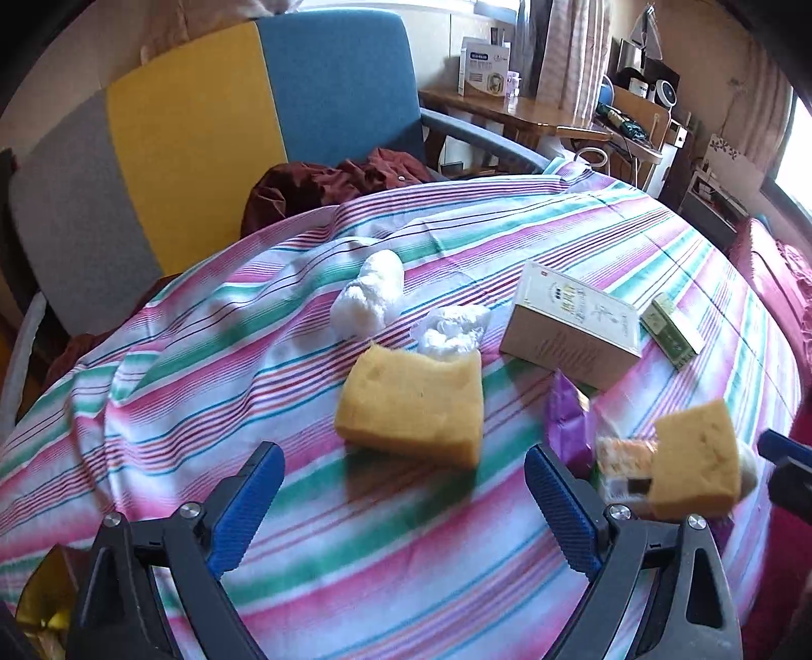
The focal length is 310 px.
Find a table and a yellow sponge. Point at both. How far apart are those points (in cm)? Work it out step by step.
Table: pixel (315, 538), depth ≈ 14.8 cm
Yellow sponge: pixel (414, 406), depth ≈ 15.1 cm
Difference in the image plane ≈ 9.5 cm
Depth difference = 15.1 - 14.8 = 0.3 cm
Straight-line distance = sqrt(difference in the image plane^2 + depth difference^2) = sqrt(9.5^2 + 0.3^2) = 9.5 cm
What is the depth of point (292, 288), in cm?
23.5
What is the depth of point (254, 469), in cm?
9.2
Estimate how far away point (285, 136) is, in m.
0.541
